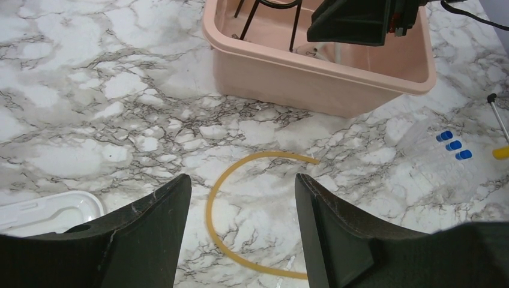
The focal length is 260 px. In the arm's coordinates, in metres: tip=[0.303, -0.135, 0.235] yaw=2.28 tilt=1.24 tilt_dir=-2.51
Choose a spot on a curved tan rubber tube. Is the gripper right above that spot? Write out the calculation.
Curved tan rubber tube: pixel (246, 263)
Where the gripper would land: (214, 217)
Offset right in the image ≈ 0.046 m
Offset up in the image ≈ -0.059 m
Image right, in the arm's axes = (cos(yaw), sin(yaw)) = (cos(2.28), sin(2.28)) = (-0.651, 0.759)
Image up, in the arm's axes = (-sin(yaw), cos(yaw)) = (-0.759, -0.651)
Move = offset right × image right + offset up × image up = 0.046 × (-0.651, 0.759) + (-0.059) × (-0.759, -0.651) = (0.015, 0.073) m
Goal = tip + move = (0.303, -0.135) + (0.015, 0.073) = (0.318, -0.062) m
Distance to move = √(0.015² + 0.073²) = 0.075 m
Lined up (within 0.02 m)? 0.075 ≥ 0.02, so no
